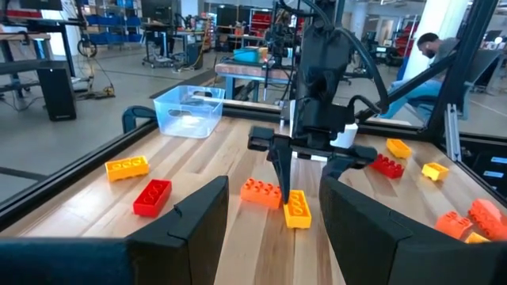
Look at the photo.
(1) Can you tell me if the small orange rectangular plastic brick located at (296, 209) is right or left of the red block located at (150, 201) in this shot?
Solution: right
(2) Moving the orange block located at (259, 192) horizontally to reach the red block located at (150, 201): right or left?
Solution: left
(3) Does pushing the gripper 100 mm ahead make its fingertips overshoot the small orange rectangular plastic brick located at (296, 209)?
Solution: no
